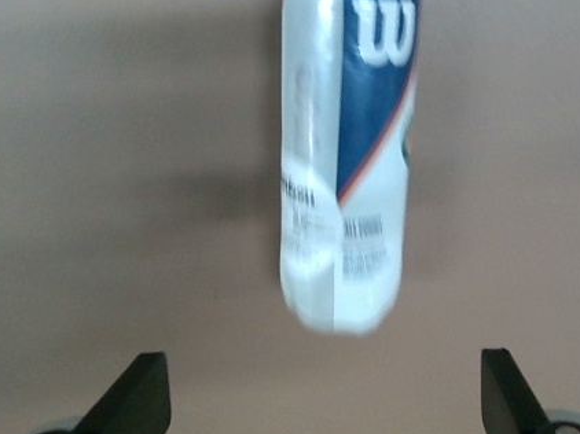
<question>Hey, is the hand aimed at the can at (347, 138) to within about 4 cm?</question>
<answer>No.</answer>
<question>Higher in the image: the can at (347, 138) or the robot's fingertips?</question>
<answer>The can at (347, 138).</answer>
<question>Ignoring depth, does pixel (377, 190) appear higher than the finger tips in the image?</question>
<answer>Yes.</answer>
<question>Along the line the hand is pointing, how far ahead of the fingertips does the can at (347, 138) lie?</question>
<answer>4.1 in.</answer>
